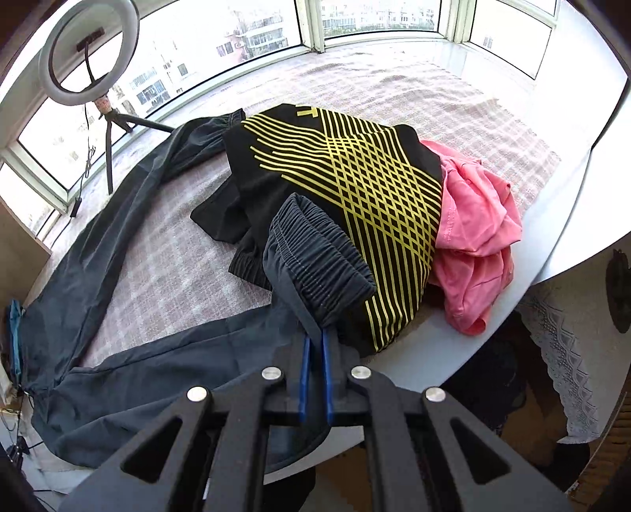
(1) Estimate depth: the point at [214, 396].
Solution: Looks like 6.9cm.
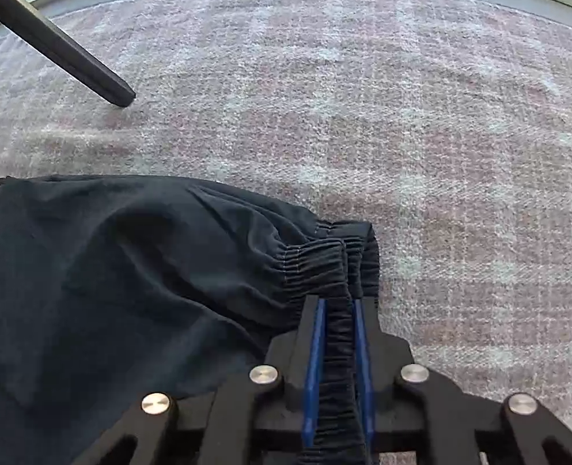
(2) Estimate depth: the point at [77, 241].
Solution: Looks like 16.3cm.
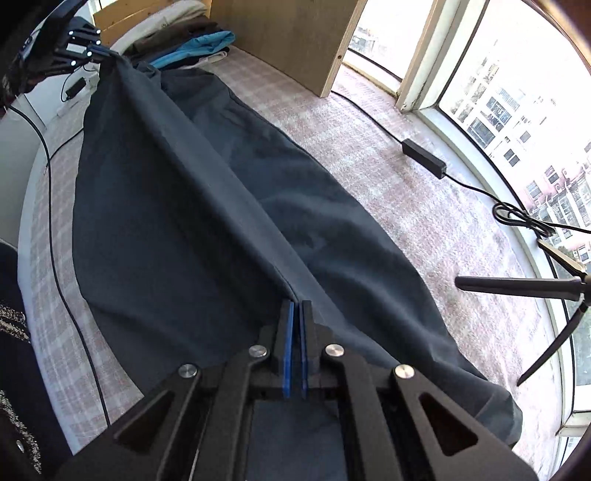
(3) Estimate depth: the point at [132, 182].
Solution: Looks like 16.5cm.
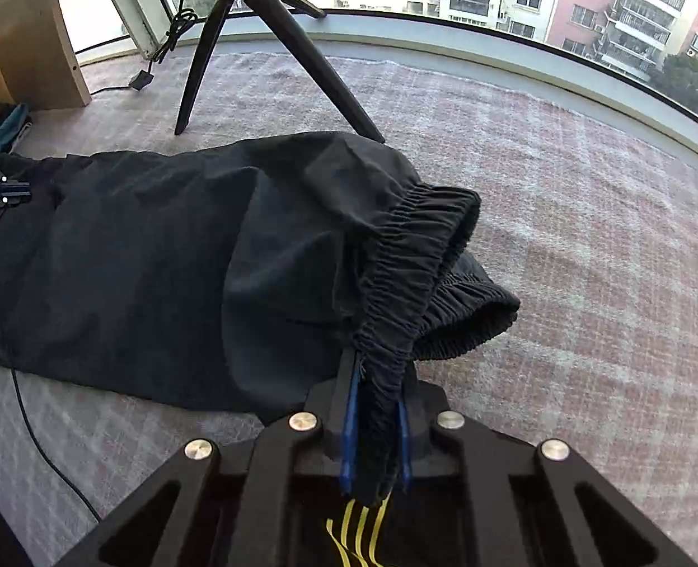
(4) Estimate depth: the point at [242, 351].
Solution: Looks like 15.2cm.
